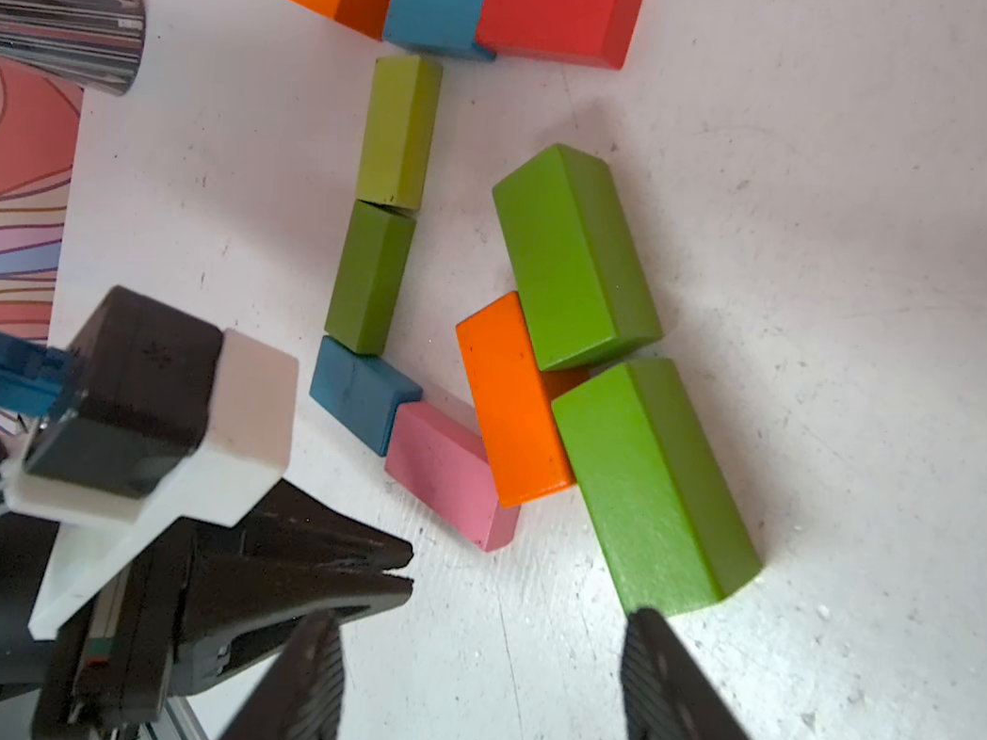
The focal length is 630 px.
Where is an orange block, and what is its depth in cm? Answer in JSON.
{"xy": [514, 400], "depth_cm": 20.3}
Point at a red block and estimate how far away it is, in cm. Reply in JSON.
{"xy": [561, 12], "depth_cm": 21.6}
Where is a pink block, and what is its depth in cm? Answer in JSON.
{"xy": [450, 474], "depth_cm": 23.8}
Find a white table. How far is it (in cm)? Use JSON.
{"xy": [985, 210], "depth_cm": 14.8}
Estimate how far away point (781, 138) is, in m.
0.18
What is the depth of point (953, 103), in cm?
15.3
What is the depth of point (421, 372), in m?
0.28
